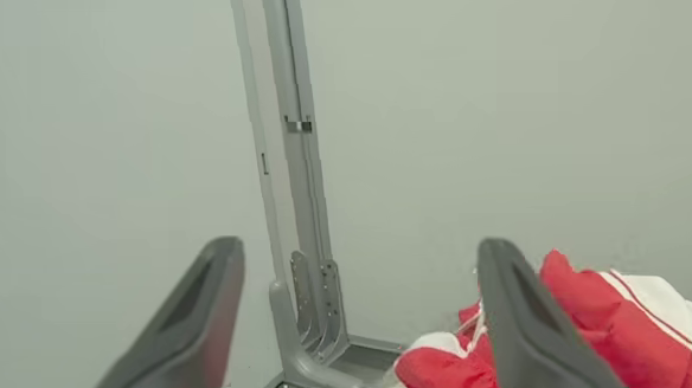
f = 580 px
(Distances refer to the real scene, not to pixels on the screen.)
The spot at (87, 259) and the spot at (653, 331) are 57.9 centimeters apart.
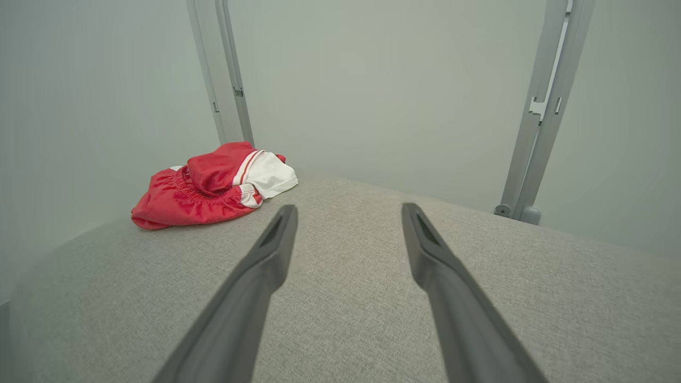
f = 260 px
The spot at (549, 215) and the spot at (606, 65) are 33.6 centimeters apart.
